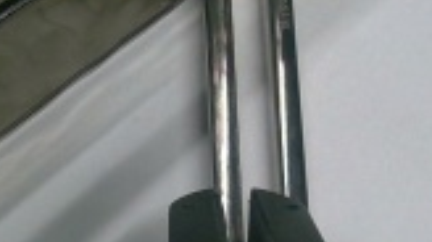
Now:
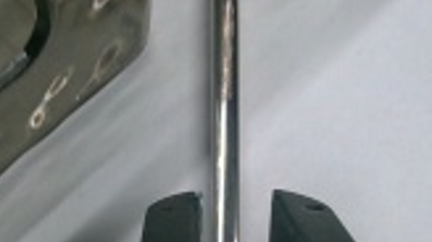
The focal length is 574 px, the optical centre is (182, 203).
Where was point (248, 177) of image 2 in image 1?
[307, 103]
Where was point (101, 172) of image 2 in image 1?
[156, 97]
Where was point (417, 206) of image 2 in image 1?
out of view
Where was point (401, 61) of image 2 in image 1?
out of view
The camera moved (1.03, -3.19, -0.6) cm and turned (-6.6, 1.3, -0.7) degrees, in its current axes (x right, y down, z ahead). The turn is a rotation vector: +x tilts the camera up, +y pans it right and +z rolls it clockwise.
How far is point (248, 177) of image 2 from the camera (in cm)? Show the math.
Match in image 1: (307, 103)
Lens distortion: small
With the camera's turn undone = (307, 103) rotated by (6.6, -1.3, 0.7) degrees = (298, 35)
Disparity in y = 35 − 177 = -142 px
Pixels from centre = 35 − 203 = -168 px
Depth = (focal length × move down − pixels from centre × move ahead) ÷ disparity = (574 × (-3.19) − (-168) × (-0.6)) ÷ (-142) = (-1831.06 − 100.8) ÷ (-142) = -1931.86 ÷ (-142) = 13.6 cm
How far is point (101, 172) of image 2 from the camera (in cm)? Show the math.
Match in image 1: (156, 97)
Lens distortion: small
With the camera's turn undone = (156, 97) rotated by (6.6, -1.3, 0.7) degrees = (144, 26)
Disparity in y = 26 − 172 = -146 px
Pixels from centre = 26 − 203 = -177 px
Depth = (focal length × move down − pixels from centre × move ahead) ÷ disparity = (574 × (-3.19) − (-177) × (-0.6)) ÷ (-146) = (-1831.06 − 106.2) ÷ (-146) = -1937.26 ÷ (-146) = 13.3 cm
